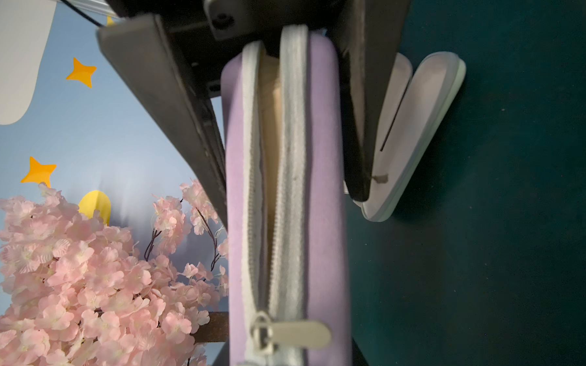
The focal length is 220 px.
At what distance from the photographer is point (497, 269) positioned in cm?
17.2

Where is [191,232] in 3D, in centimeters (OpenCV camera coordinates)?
(-22.4, 10.3, 46.9)

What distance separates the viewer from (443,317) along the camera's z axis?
20.3 cm

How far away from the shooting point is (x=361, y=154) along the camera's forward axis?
0.296 feet

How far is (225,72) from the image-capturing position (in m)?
0.076

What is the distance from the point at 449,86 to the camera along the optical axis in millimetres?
210

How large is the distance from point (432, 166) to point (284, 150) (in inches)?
9.02

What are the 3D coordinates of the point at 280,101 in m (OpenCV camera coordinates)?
(-0.004, -0.024, 0.071)

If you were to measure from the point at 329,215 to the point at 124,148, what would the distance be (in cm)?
62.2

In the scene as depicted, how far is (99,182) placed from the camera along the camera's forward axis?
494 millimetres

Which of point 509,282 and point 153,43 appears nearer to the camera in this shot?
point 153,43

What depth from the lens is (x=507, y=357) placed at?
0.156 m

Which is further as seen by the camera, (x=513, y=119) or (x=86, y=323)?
(x=86, y=323)

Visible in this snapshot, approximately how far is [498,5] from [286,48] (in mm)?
246

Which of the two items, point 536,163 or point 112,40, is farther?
point 536,163

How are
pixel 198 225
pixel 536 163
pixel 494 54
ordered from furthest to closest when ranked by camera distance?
pixel 198 225, pixel 494 54, pixel 536 163

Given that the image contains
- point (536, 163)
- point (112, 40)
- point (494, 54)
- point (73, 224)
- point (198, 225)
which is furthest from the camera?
point (198, 225)

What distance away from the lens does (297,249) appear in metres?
0.060

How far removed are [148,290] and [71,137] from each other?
42.0cm

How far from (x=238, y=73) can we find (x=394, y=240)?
26.6 cm

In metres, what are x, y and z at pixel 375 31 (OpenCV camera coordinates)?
(0.026, -0.045, 0.075)

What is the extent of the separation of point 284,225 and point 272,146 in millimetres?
24

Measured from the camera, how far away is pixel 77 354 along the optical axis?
0.260 metres
